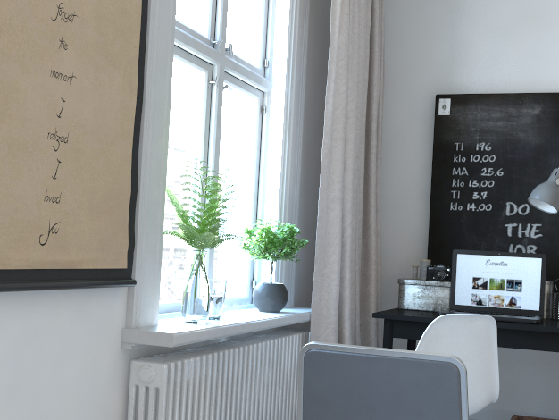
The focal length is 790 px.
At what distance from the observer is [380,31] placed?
432 centimetres

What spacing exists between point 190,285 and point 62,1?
106cm

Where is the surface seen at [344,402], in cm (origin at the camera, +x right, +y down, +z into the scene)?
(16, 48, 196)

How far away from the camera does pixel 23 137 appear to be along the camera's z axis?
199cm

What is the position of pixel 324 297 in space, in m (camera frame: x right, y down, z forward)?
(0.21, 0.40, 3.63)

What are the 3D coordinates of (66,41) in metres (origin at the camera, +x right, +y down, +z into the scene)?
(-0.56, -0.44, 2.14)

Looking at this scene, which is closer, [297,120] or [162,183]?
[162,183]

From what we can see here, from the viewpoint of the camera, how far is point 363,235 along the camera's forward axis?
4.11 metres

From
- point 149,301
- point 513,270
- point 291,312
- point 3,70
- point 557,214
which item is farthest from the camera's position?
point 557,214

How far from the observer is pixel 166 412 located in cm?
250

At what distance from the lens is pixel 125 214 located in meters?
2.43

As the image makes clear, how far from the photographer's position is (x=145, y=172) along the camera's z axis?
100 inches

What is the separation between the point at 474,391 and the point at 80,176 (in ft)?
5.56

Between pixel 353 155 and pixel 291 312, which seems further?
pixel 353 155

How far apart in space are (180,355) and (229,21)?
149 cm

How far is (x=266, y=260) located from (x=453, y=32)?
170 cm

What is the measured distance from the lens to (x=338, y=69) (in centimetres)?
369

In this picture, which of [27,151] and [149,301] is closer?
[27,151]

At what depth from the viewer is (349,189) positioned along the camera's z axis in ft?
12.2

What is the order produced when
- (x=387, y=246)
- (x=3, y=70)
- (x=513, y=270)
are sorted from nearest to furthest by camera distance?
(x=3, y=70)
(x=513, y=270)
(x=387, y=246)

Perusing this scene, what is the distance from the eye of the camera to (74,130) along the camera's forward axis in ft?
7.15

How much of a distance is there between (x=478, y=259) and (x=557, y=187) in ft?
1.69

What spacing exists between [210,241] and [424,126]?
196cm
